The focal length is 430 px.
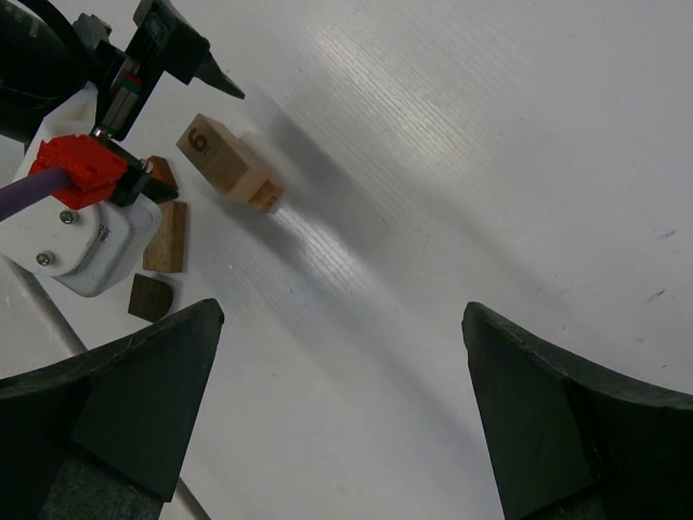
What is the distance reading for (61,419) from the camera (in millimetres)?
71

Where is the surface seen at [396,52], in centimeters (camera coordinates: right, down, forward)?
(2.9, -14.4, 29.6)

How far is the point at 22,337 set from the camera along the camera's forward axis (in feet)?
1.37

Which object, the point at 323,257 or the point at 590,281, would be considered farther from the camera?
the point at 323,257

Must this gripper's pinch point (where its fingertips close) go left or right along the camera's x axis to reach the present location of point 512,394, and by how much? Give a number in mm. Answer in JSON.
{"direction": "right", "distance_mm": 43}

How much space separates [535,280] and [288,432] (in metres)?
0.22

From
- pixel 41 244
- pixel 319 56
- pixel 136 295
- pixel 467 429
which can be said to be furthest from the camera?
pixel 136 295

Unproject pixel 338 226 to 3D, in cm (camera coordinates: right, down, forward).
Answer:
(-1.2, -2.3, 31.4)

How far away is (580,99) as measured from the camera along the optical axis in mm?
261

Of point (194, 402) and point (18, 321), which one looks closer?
point (194, 402)

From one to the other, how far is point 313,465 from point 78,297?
0.885ft

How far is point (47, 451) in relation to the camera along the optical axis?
6.8cm

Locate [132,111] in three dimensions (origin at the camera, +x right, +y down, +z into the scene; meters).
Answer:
(-0.099, -0.065, 0.188)

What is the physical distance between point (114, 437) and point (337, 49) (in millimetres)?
296

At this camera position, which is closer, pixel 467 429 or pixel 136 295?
pixel 467 429

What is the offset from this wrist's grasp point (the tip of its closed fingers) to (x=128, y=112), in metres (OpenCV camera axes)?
(-0.095, -0.083, 0.038)

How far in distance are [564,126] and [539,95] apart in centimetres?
2.5

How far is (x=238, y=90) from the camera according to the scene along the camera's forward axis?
0.912 feet

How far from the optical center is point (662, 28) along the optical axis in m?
0.25

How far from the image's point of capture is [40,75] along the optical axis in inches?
6.98

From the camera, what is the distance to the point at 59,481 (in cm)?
7.1

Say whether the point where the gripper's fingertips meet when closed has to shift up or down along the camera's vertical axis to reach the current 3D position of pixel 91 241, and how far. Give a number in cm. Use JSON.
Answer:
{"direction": "up", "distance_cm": 2.4}

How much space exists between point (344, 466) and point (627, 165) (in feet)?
0.92

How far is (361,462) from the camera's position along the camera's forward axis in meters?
0.31

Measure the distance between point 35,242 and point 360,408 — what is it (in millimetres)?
233

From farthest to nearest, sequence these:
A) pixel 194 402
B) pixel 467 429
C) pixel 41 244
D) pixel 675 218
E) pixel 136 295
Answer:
pixel 136 295
pixel 467 429
pixel 675 218
pixel 41 244
pixel 194 402

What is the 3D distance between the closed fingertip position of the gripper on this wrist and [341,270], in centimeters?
16.5
